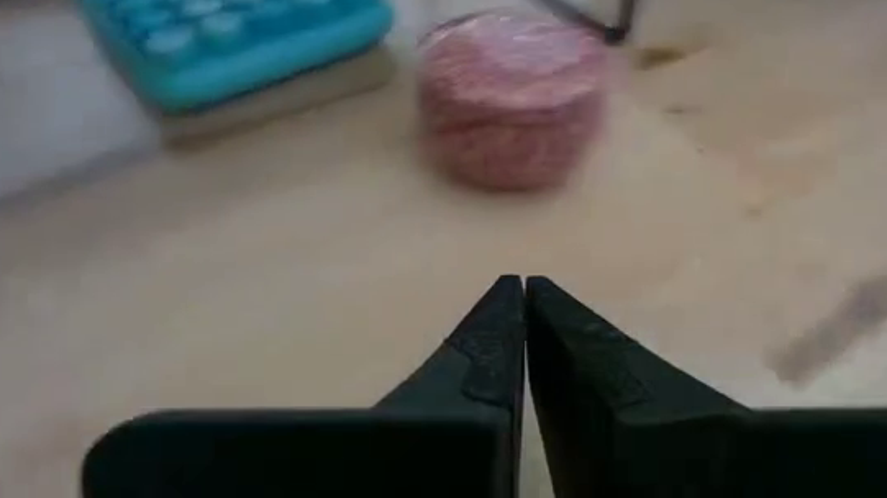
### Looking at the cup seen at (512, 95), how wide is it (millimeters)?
62 mm

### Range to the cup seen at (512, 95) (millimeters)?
It's about 162 mm away.

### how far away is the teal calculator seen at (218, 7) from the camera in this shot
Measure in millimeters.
It's 210 mm away.

